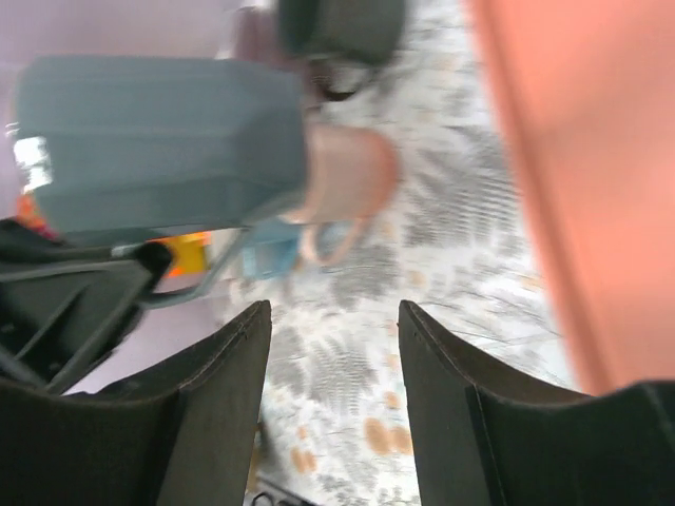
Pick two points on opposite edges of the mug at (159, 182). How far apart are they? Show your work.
Physical span ≈ 10.7 cm
Endpoints: (25, 180), (305, 186)
Span in the image = √((305 - 25)² + (186 - 180)²) = 280 px
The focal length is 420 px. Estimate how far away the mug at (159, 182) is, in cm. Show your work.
Depth = focal length × physical span / span in the image = 420 × 10.7 / 280 = 16.1 cm
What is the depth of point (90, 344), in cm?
20.5
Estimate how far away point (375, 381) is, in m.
0.437
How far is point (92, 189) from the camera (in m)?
0.158
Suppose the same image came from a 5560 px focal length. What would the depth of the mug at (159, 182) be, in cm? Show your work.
Depth = focal length × physical span / span in the image = 5560 × 10.7 / 280 = 212.5 cm
